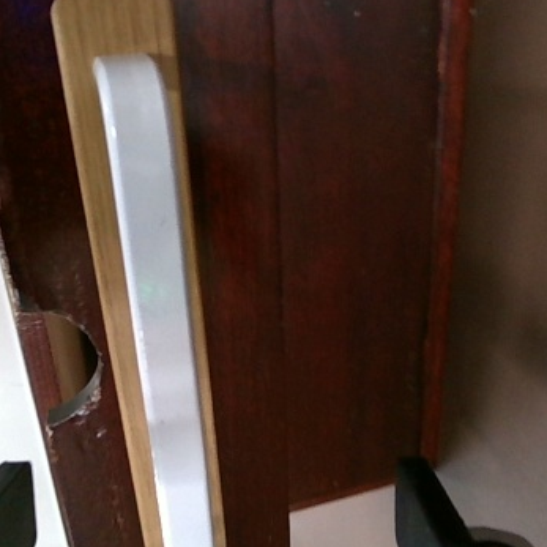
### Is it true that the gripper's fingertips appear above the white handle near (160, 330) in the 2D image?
No.

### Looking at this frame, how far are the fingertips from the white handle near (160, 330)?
About 3.3 cm straight-line.

